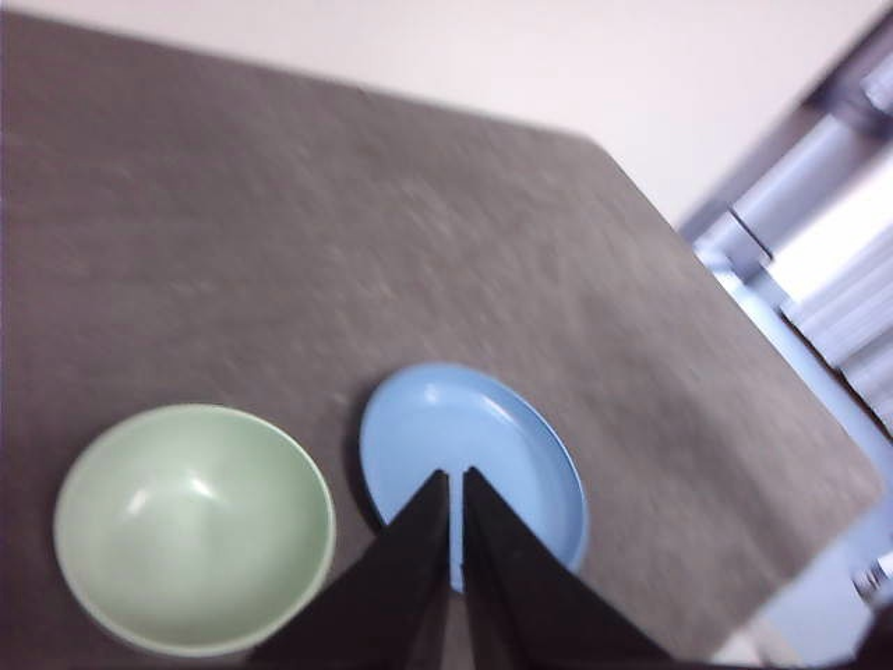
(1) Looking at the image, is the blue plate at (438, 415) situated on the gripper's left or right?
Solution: left
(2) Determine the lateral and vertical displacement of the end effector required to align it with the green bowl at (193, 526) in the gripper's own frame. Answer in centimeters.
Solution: left 15.9 cm, down 17.0 cm
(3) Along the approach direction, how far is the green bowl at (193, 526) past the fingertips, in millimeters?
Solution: ~212 mm
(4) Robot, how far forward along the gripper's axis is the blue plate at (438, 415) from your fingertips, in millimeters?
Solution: ~373 mm
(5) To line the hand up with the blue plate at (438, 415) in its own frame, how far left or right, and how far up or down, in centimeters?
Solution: left 1.7 cm, down 18.0 cm
